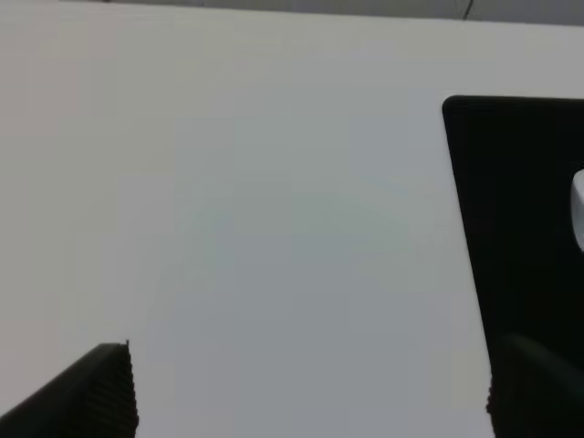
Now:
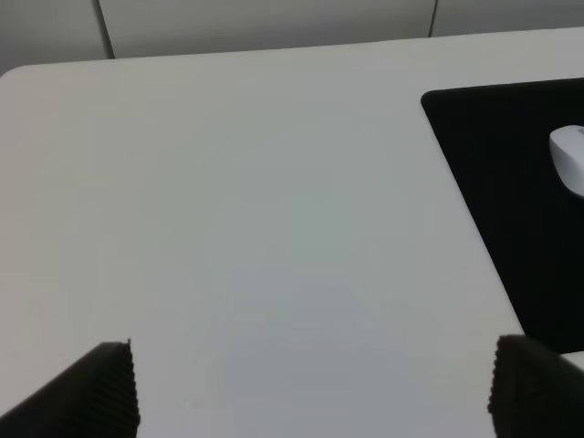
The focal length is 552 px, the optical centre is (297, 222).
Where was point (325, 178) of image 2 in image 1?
[317, 196]
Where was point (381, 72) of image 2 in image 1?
[405, 62]
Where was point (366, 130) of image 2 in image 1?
[374, 138]
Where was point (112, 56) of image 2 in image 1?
out of view
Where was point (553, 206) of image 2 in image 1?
[556, 264]
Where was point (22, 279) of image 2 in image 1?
out of view
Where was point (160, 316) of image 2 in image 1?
hidden
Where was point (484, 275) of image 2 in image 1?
[465, 341]
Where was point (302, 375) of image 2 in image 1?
out of view
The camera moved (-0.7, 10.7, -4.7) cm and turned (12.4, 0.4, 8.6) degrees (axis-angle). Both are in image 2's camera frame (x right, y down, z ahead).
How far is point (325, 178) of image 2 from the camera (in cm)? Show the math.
Same point in image 1: (317, 196)
Lens distortion: small
With the camera's turn undone = (317, 196) rotated by (-12.4, -0.4, -8.6) degrees = (318, 313)
Shift in y = 313 - 178 = 135 px
Pixels from centre = 313 - 222 = 91 px
Depth = (focal length · move down - pixels from centre · move ahead) / shift = (552 · 10.7 - 91 · (-4.7)) / 135 = (5906.4 - (-427.7)) / 135 = 6334.1 / 135 = 46.9 cm
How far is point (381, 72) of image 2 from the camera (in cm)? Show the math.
Same point in image 1: (405, 62)
Lens distortion: small
With the camera's turn undone = (405, 62) rotated by (-12.4, -0.4, -8.6) degrees = (381, 172)
Shift in y = 172 - 72 = 100 px
Pixels from centre = 172 - 222 = -50 px
Depth = (focal length · move down - pixels from centre · move ahead) / shift = (552 · 10.7 - (-50) · (-4.7)) / 100 = (5906.4 - 235) / 100 = 5671.4 / 100 = 56.7 cm
